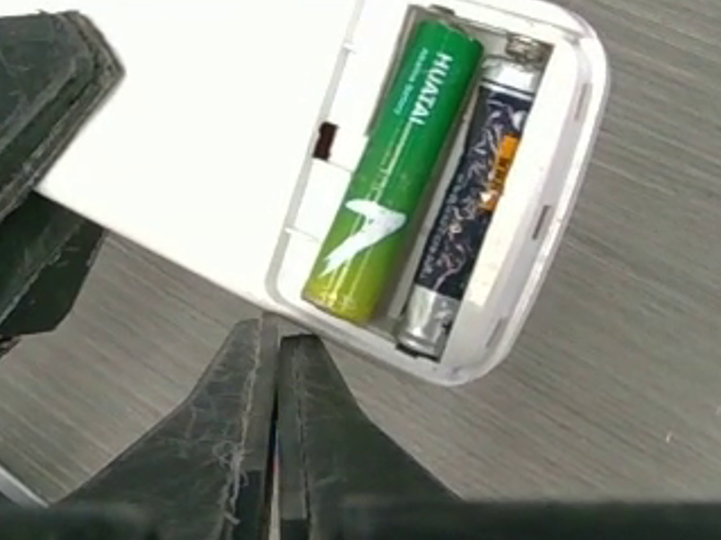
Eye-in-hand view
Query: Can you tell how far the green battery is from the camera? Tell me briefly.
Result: Somewhere near 13.6 centimetres.
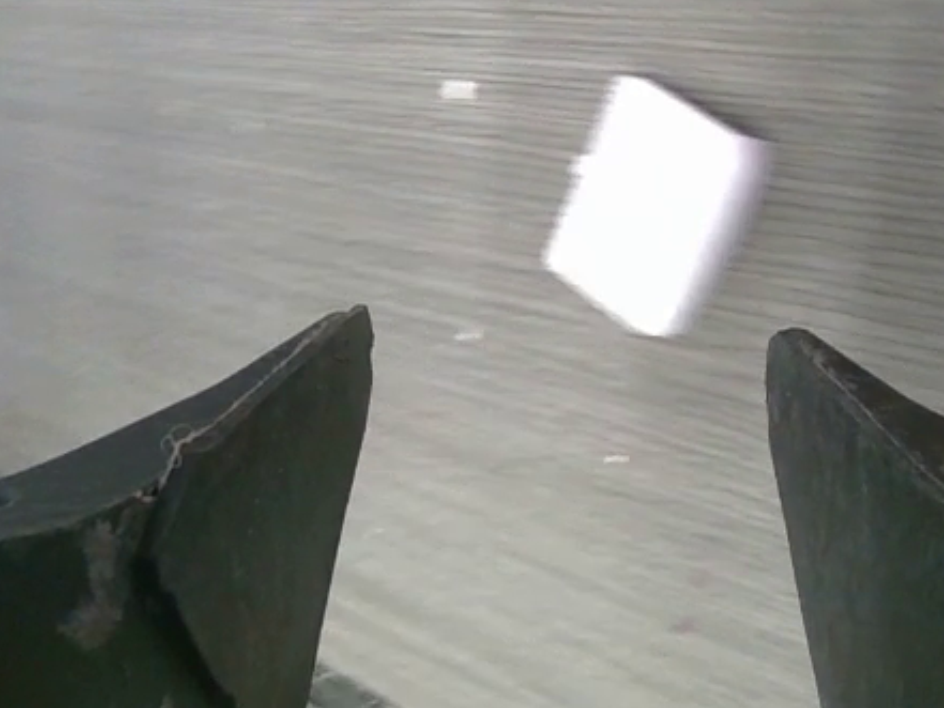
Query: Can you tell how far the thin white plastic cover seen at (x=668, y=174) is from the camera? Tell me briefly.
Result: Somewhere near 19.8 centimetres.
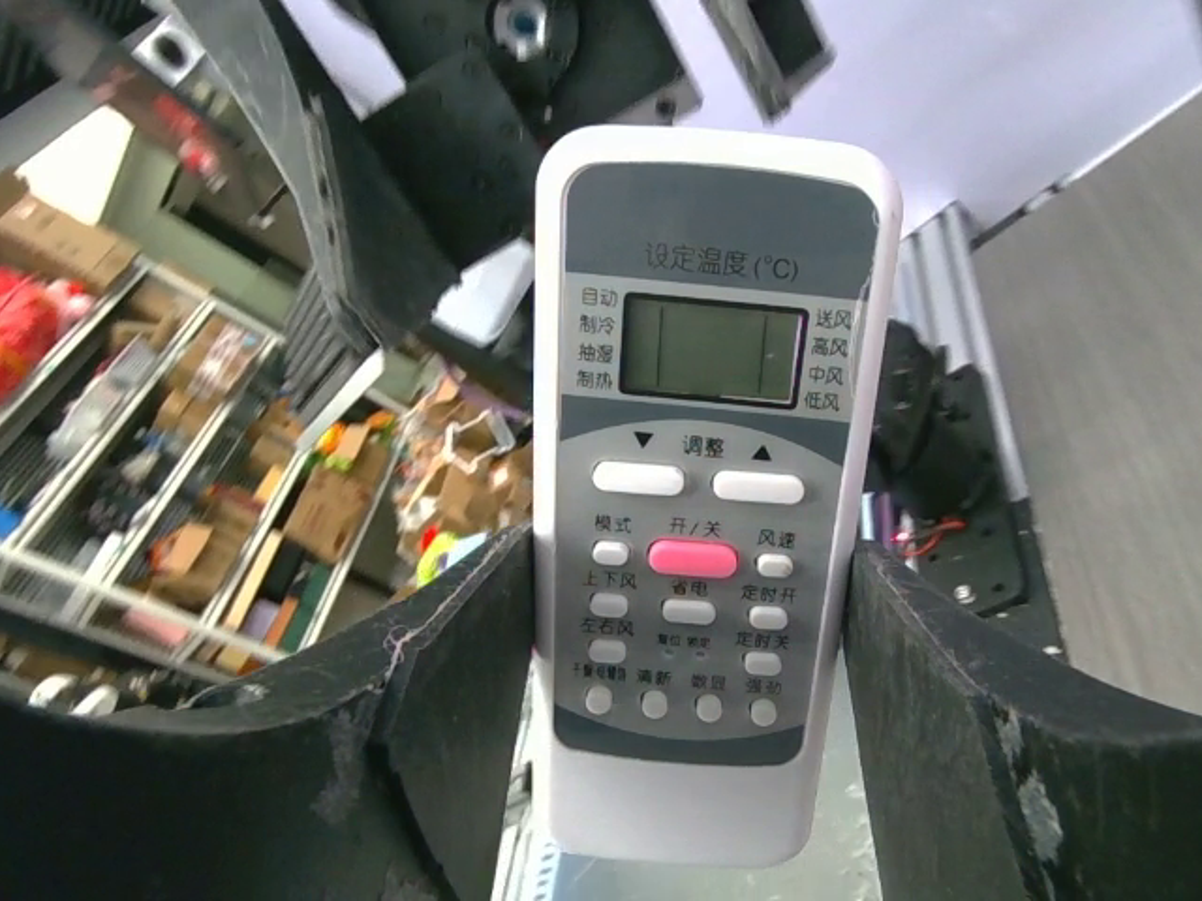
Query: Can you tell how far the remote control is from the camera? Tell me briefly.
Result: Somewhere near 11.7 centimetres.
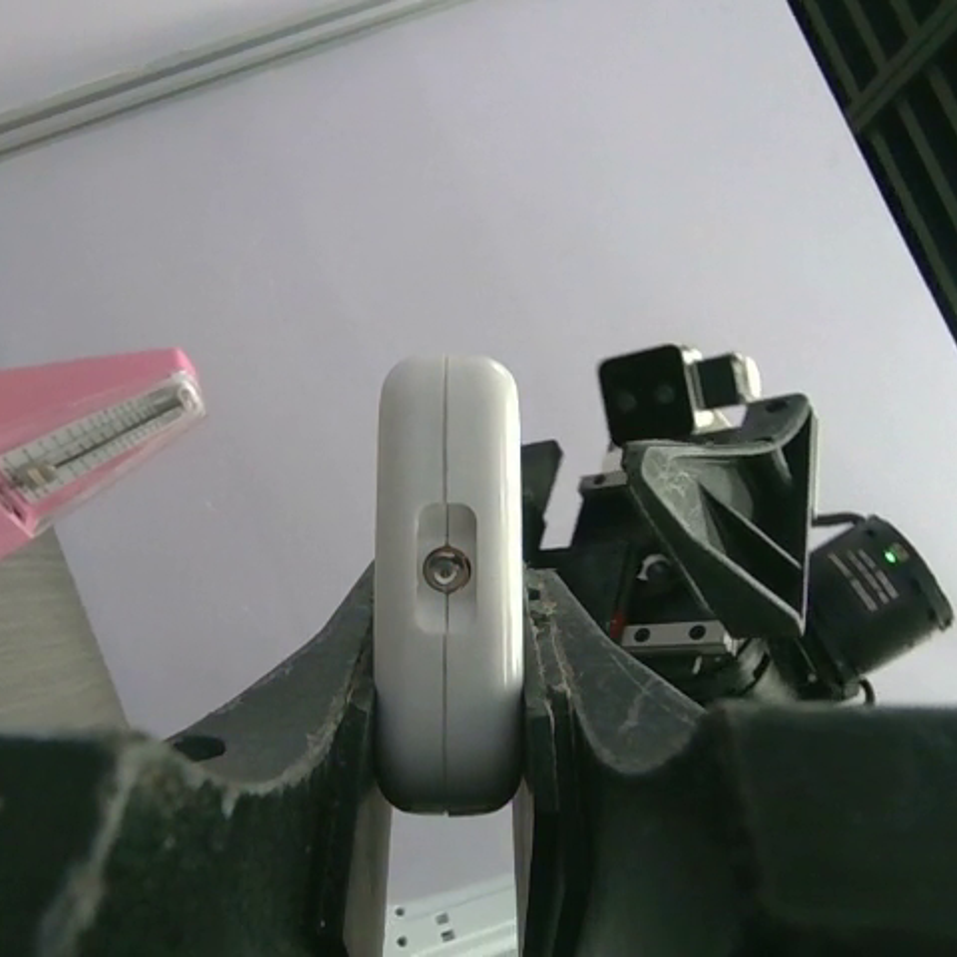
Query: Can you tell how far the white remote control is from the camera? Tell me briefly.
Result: Somewhere near 9.8 centimetres.
